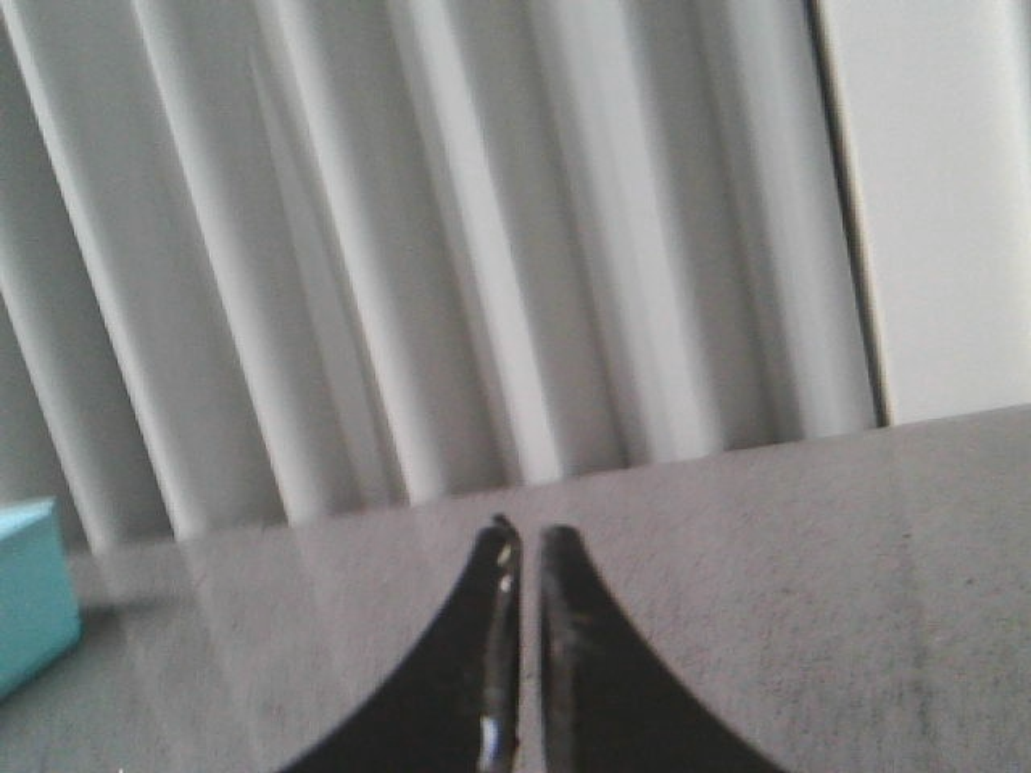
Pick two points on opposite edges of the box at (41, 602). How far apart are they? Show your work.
Real size ≈ 12.0 cm
Edges: (41, 500), (41, 670)
Size in pixels = 670 - 500 = 170 px
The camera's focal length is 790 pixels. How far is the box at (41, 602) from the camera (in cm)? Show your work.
Distance from the camera = focal length · real size / size in pixels = 790 · 12.0 / 170 = 55.8 cm
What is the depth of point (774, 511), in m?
0.533
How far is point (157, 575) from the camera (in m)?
0.685
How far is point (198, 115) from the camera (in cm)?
68.1
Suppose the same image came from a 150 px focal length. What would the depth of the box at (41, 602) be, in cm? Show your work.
Distance from the camera = focal length · real size / size in pixels = 150 · 12.0 / 170 = 10.6 cm
